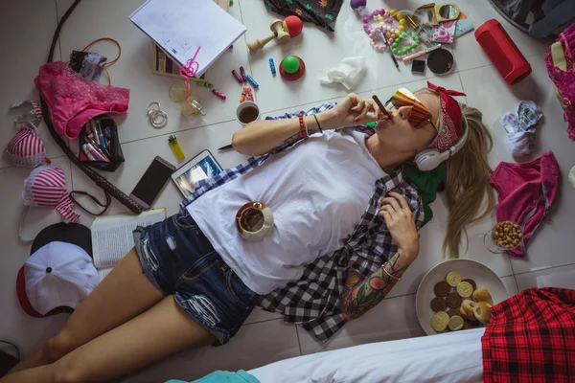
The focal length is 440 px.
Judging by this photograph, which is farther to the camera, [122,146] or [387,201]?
[122,146]

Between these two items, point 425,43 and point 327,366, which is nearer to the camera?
point 327,366

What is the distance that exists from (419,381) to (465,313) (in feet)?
1.91

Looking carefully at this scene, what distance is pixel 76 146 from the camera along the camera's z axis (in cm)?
234

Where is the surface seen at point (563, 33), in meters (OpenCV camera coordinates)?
(1.20, -0.69, 1.92)

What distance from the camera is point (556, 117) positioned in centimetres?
234

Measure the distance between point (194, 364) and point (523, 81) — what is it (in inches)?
89.3

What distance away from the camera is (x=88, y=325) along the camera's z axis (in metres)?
1.89

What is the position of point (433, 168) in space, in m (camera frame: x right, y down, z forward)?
(0.65, -0.10, 1.96)

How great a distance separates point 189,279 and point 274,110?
39.7 inches

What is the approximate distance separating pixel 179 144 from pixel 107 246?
24.9 inches

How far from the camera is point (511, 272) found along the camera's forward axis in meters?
2.21

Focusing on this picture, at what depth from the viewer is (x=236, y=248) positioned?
1860mm

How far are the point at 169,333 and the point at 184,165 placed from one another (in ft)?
2.85

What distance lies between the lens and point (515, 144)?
7.45 ft

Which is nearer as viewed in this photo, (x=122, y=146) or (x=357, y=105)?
(x=357, y=105)

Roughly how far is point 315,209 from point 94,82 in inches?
56.3

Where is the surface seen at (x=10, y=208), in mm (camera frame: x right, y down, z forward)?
(-1436, 87, 2281)

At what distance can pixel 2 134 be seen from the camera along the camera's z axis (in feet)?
7.74

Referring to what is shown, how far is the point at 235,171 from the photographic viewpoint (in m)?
2.01

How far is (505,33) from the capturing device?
2355 millimetres
